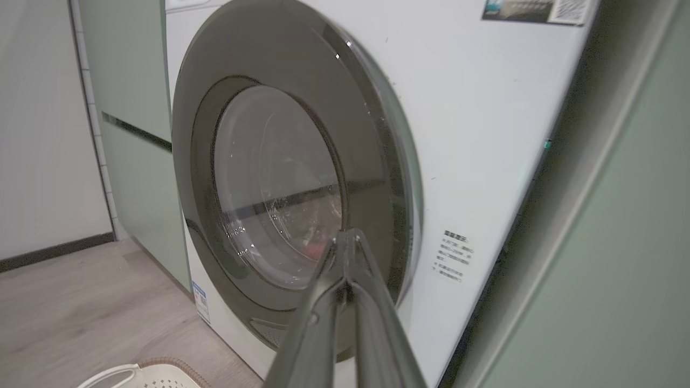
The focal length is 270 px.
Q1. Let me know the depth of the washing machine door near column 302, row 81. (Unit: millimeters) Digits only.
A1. 283

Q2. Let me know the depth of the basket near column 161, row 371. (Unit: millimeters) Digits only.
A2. 475

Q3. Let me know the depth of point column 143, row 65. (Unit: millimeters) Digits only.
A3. 541

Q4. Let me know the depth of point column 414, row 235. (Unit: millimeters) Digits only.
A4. 259

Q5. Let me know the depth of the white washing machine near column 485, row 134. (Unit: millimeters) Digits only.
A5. 216

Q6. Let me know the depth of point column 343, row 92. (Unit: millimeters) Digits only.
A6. 253

